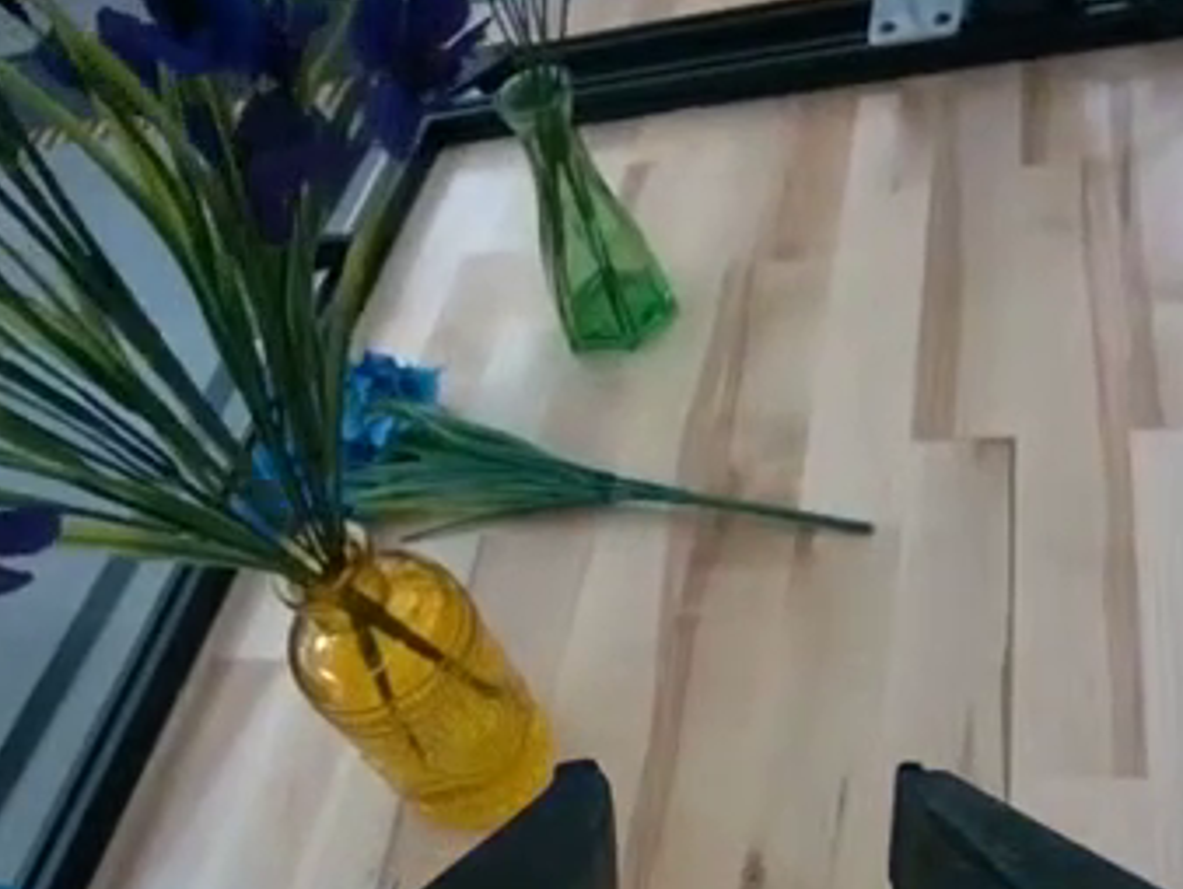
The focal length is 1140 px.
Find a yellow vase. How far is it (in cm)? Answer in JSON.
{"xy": [407, 677], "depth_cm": 37.3}
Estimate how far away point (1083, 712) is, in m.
0.391
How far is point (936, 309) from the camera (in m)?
0.523
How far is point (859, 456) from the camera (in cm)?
48.6
